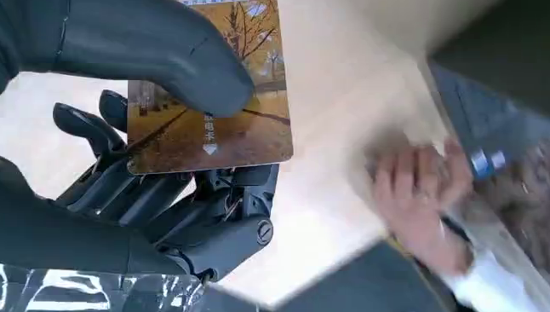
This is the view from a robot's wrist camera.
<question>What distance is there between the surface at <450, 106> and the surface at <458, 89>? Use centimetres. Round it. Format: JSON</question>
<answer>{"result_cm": 2}</answer>
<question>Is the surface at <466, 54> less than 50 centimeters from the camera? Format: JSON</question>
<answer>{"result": true}</answer>
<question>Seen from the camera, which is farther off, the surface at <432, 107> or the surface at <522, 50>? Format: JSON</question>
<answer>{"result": "surface at <432, 107>"}</answer>
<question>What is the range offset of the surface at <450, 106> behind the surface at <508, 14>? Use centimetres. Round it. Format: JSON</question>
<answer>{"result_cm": 6}</answer>
